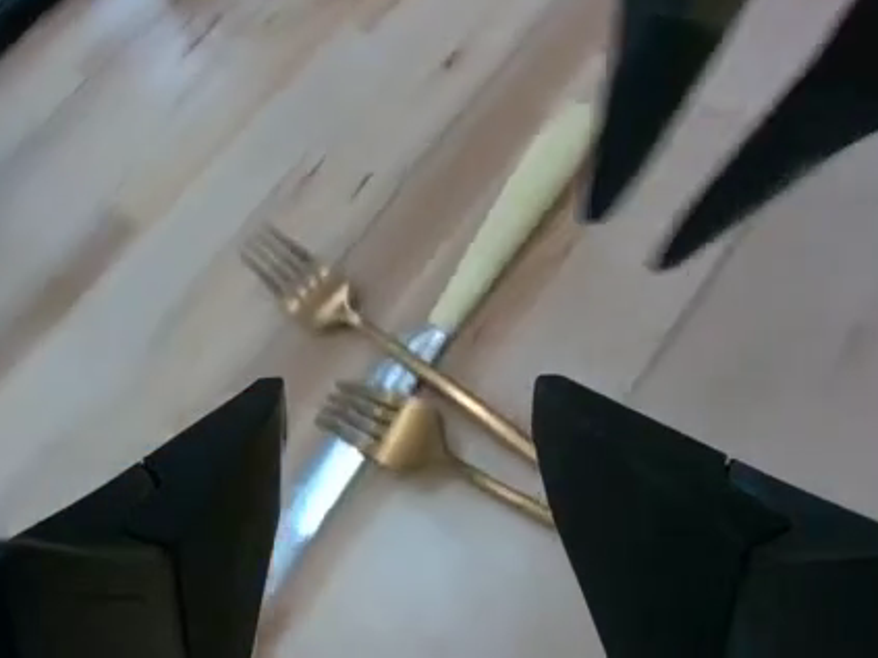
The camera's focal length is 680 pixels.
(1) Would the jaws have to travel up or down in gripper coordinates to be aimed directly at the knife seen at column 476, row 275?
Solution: down
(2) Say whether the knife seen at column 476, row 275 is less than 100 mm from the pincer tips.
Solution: nope
